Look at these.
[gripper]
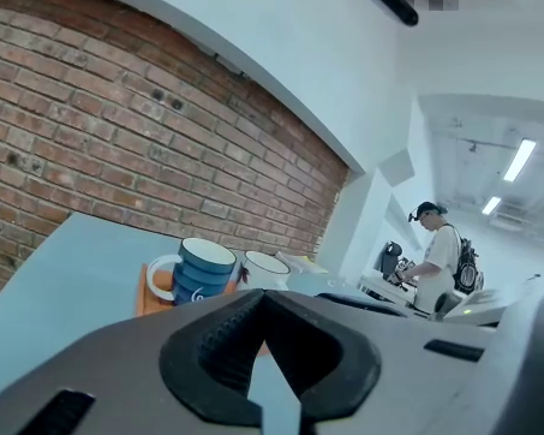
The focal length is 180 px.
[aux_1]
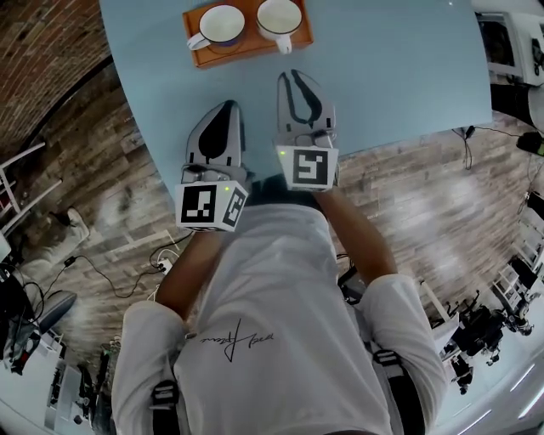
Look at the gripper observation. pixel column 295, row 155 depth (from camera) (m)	0.840
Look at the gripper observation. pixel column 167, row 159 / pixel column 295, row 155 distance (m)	0.566
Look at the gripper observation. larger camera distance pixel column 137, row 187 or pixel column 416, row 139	pixel column 416, row 139
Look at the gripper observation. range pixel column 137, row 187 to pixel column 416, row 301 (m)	1.794
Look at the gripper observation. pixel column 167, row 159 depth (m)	0.518
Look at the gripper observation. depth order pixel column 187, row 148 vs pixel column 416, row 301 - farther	pixel column 416, row 301
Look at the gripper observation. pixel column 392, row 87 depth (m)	1.005
